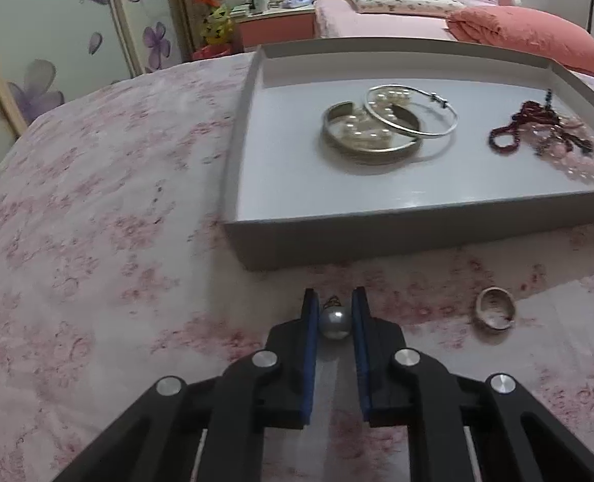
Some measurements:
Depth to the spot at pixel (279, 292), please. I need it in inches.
5.4 in
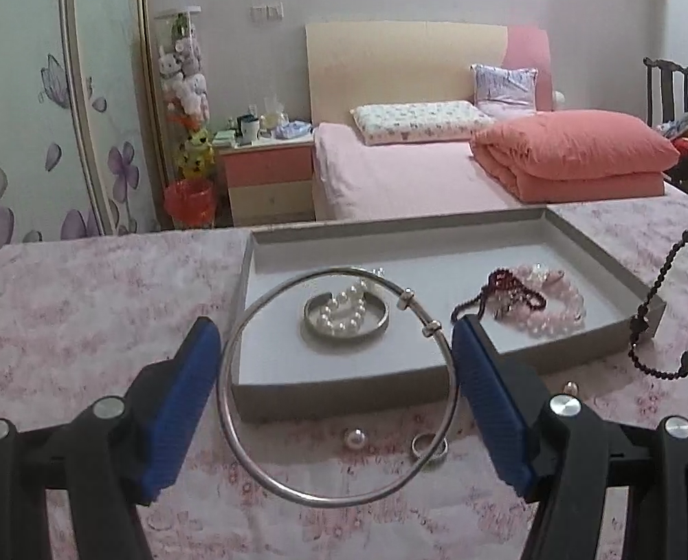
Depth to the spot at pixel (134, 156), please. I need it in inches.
70.9 in
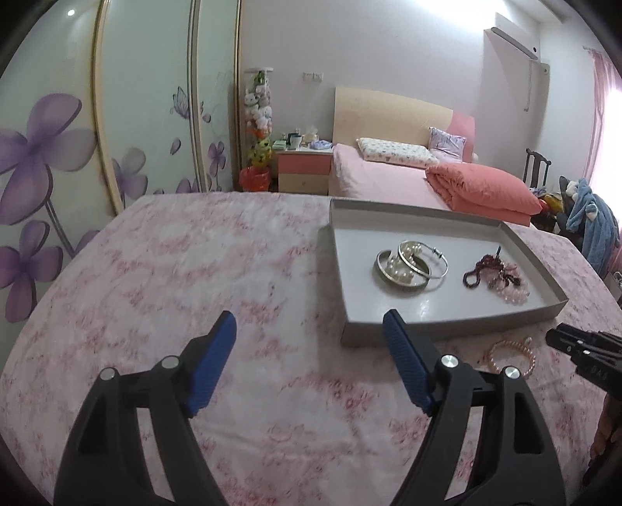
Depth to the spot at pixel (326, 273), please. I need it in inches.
10.0 in
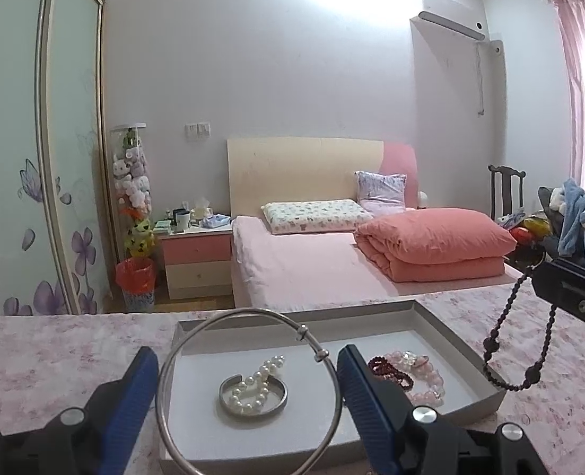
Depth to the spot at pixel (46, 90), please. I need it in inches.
42.3 in
